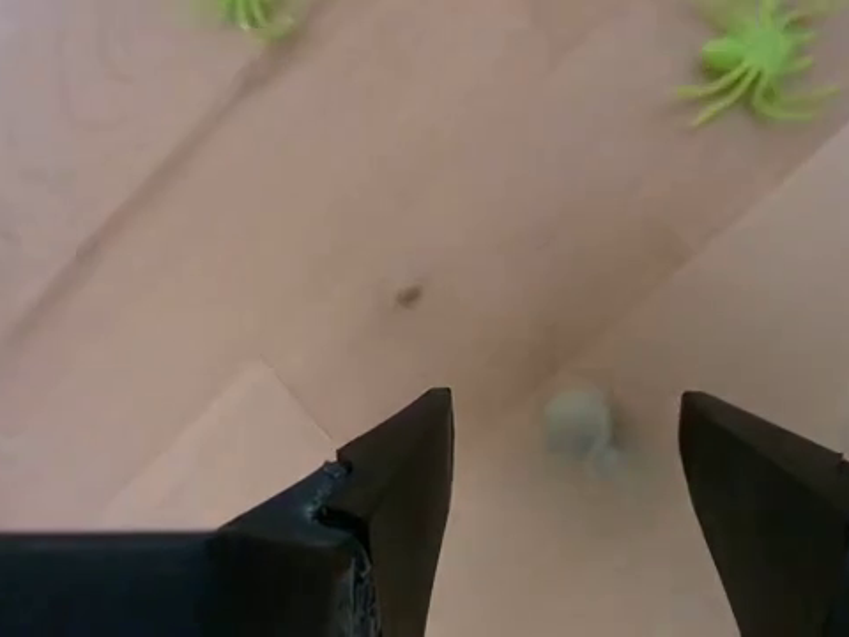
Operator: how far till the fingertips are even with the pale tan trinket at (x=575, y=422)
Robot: Approx. 11 mm.
